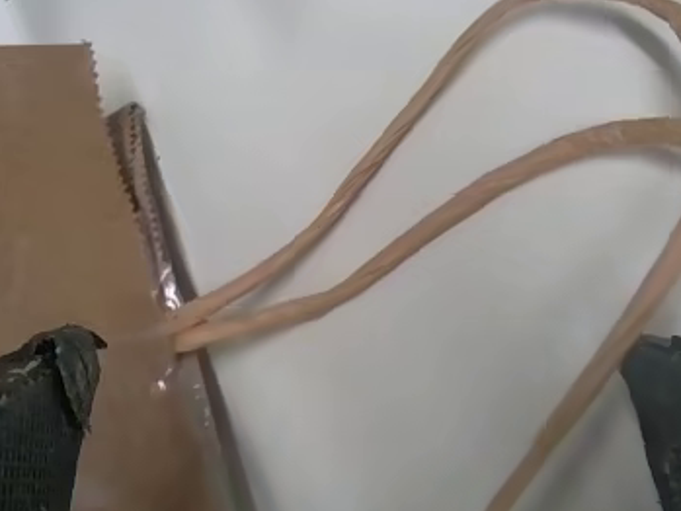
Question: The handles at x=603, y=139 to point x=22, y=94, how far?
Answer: Roughly 106 mm

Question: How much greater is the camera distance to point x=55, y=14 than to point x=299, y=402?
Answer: Roughly 62 mm

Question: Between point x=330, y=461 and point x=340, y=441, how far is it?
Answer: Roughly 3 mm

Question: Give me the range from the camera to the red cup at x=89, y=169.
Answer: Not in frame

